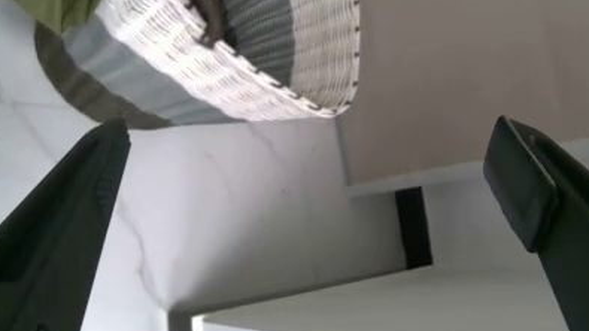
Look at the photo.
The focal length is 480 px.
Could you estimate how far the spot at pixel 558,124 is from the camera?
102.9 cm from the camera.
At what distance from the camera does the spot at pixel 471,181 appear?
131.0 cm, roughly.
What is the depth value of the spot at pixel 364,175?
134.7 cm, roughly.
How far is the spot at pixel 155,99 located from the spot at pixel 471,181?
Looks like 90.2 cm.
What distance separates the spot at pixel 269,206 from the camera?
I'd estimate 116.9 cm.
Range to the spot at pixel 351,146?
The spot at pixel 351,146 sits about 136.8 cm away.
